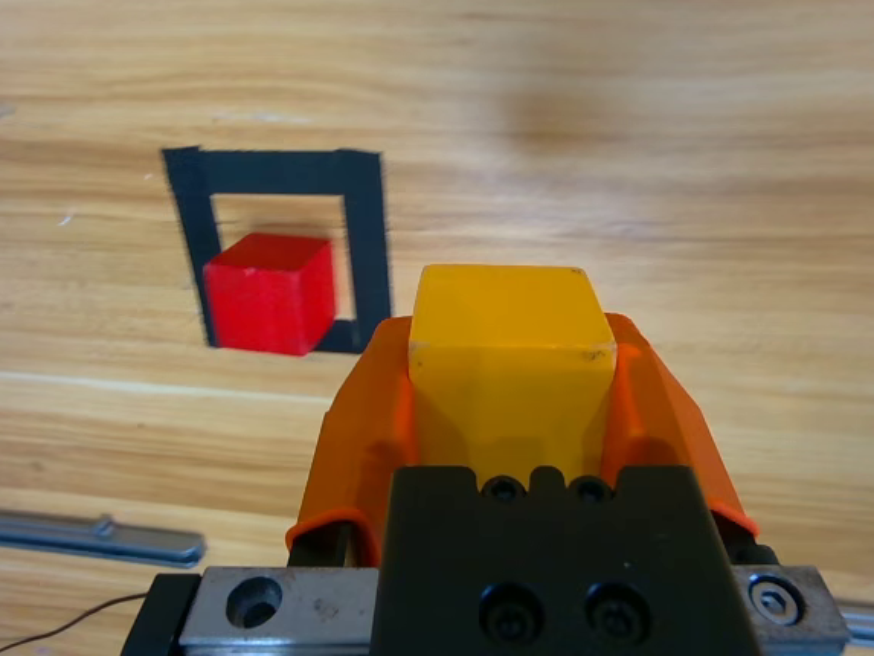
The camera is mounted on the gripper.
Does the red cube have a width larger than 0.03 m?

yes

Q: distance between the red cube at (267,290) and the tape square at (365,212)?

~0.055 m

